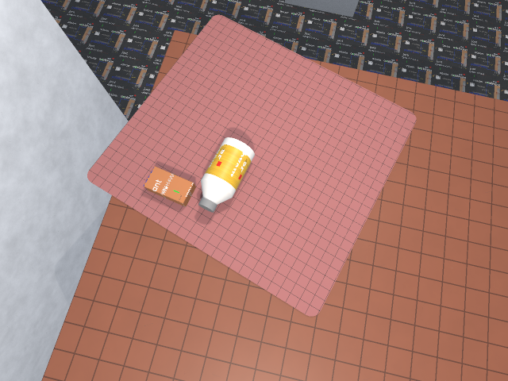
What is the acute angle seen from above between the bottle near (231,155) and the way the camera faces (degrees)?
25

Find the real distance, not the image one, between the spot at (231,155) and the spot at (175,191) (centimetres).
12

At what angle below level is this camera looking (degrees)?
73

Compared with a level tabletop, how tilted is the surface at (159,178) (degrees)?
0

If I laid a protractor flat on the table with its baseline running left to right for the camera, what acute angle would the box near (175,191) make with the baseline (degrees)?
24

